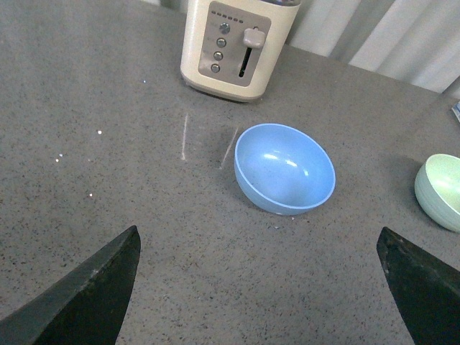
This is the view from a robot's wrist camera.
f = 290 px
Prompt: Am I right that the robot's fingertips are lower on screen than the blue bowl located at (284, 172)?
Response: Yes.

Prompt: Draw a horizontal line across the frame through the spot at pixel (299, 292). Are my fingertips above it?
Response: Yes.

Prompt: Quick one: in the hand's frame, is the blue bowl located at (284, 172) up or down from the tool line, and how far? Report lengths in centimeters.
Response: In gripper coordinates, the vertical correction needed to align with the blue bowl located at (284, 172) is 13.6 cm down.

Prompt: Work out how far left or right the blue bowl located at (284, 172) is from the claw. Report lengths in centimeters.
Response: For the fingers to line up with the blue bowl located at (284, 172), the hand should shift 7.2 cm right.

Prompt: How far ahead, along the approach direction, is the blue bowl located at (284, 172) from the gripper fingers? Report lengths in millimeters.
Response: Along where the gripper points, the separation between its tips and the blue bowl located at (284, 172) is 290 mm.

